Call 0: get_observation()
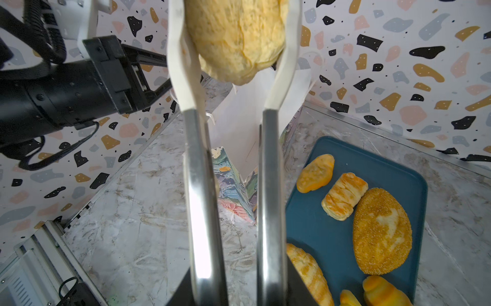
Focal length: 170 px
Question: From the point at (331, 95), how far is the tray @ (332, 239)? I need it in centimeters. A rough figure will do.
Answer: 40 centimeters

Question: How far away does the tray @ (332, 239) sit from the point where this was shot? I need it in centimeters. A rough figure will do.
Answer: 39 centimeters

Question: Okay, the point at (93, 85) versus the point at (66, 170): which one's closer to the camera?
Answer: the point at (93, 85)

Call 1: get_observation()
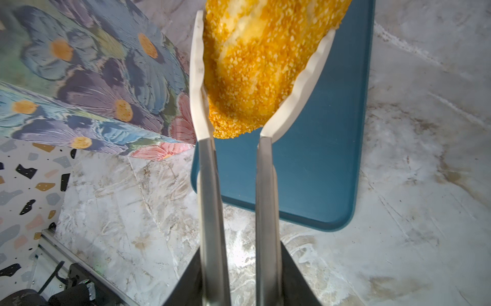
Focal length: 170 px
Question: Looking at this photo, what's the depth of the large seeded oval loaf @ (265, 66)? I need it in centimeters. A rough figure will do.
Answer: 10 centimeters

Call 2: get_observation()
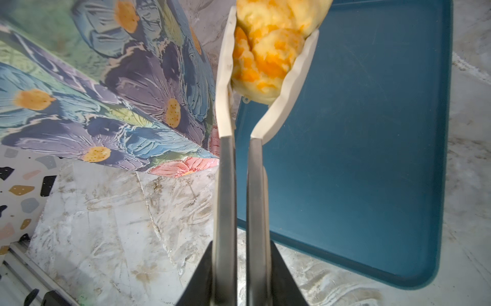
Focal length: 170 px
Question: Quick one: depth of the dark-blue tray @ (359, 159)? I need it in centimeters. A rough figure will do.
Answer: 23 centimeters

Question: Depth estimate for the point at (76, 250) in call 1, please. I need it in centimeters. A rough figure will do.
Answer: 46 centimeters

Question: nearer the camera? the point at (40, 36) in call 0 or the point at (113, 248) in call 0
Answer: the point at (40, 36) in call 0

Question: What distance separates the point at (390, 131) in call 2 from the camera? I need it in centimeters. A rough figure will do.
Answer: 23 centimeters

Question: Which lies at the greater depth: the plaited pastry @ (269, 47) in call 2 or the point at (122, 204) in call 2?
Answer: the point at (122, 204) in call 2

